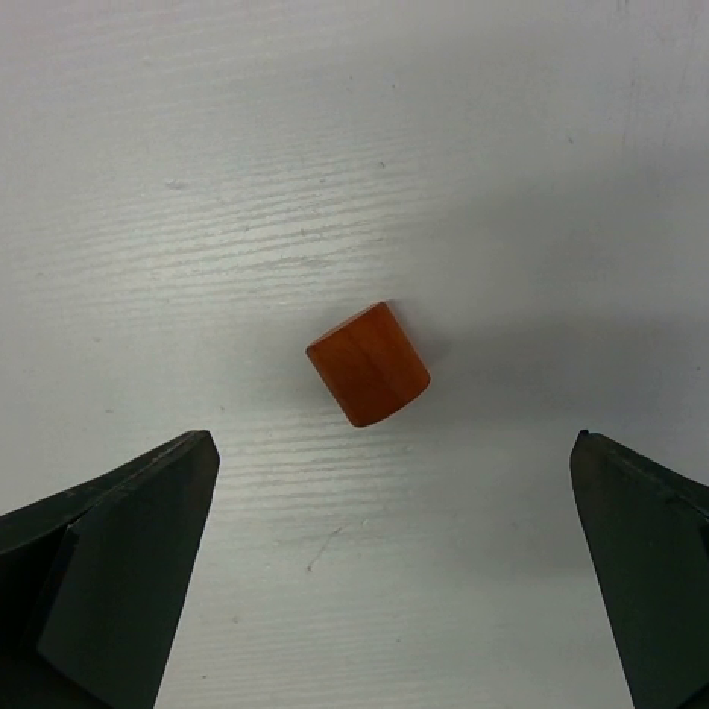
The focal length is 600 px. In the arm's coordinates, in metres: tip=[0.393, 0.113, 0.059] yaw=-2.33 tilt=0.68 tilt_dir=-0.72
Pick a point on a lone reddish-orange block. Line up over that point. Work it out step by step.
Lone reddish-orange block: at (368, 366)
Going straight down, the gripper lands at: (394, 414)
Error right in the picture ~ -0.007 m
Error up in the picture ~ 0.015 m
Picture right, in the arm's axes = (cos(yaw), sin(yaw)) = (cos(-2.33), sin(-2.33)) = (-0.688, -0.725)
Picture up, in the arm's axes = (-sin(yaw), cos(yaw)) = (0.725, -0.688)
Move = error right * picture right + error up * picture up = -0.007 * (-0.688, -0.725) + 0.015 * (0.725, -0.688) = (0.016, -0.005) m
Goal = tip + move = (0.393, 0.113) + (0.016, -0.005) = (0.409, 0.108) m
Distance to move = sqrt(0.016**2 + (-0.005)**2) = 0.017 m
Lined up before the move (within 0.02 m)? 0.017 < 0.02, so yes
